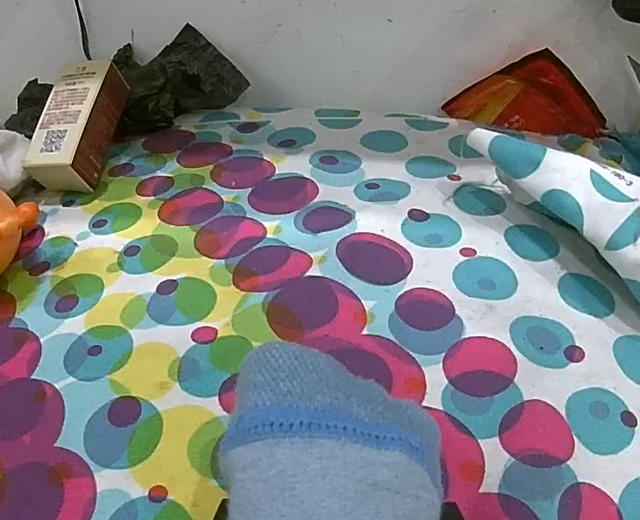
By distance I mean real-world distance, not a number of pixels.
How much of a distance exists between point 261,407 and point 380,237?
12.3 centimetres

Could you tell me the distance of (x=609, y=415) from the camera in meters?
0.142

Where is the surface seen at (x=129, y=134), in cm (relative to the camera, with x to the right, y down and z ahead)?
(-10.7, -7.5, 29.0)

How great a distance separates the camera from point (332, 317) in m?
0.174

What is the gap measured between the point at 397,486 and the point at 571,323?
114mm

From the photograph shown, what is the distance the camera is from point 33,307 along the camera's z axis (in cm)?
18.3

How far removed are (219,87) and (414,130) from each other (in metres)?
0.111

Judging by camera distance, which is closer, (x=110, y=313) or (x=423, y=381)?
(x=423, y=381)

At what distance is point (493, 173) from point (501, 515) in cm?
17.5

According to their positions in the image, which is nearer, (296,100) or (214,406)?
(214,406)

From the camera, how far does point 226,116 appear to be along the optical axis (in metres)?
0.302

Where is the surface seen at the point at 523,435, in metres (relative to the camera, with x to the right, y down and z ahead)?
(0.058, 0.048, 0.138)

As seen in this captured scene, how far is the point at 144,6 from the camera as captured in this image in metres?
0.279

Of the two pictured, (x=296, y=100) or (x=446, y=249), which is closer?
(x=446, y=249)

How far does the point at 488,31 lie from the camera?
273mm

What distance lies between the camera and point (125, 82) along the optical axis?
10.22 inches

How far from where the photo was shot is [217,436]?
13.9 cm

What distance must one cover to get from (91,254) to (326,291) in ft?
0.322

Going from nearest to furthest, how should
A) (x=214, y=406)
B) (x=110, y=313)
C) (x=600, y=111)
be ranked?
1. (x=214, y=406)
2. (x=110, y=313)
3. (x=600, y=111)

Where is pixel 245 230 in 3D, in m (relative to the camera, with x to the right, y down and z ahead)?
(-0.029, -0.012, 0.214)

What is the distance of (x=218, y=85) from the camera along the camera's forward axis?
292mm

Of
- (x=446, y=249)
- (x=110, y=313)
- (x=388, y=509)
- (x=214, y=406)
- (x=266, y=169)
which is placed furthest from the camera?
(x=266, y=169)

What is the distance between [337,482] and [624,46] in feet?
0.979
